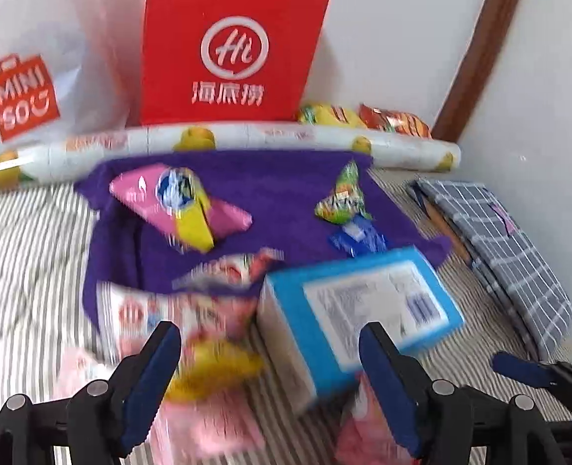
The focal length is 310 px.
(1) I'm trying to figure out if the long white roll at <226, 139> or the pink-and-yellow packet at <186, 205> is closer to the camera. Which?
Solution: the pink-and-yellow packet
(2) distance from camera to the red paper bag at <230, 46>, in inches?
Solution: 12.7 inches
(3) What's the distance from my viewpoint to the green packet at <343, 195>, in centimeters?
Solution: 34.5 centimeters
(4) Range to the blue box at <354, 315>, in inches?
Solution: 7.9 inches
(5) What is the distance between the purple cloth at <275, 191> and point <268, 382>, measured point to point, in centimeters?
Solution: 23.4 centimeters
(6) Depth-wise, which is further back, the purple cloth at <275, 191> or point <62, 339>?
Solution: the purple cloth at <275, 191>
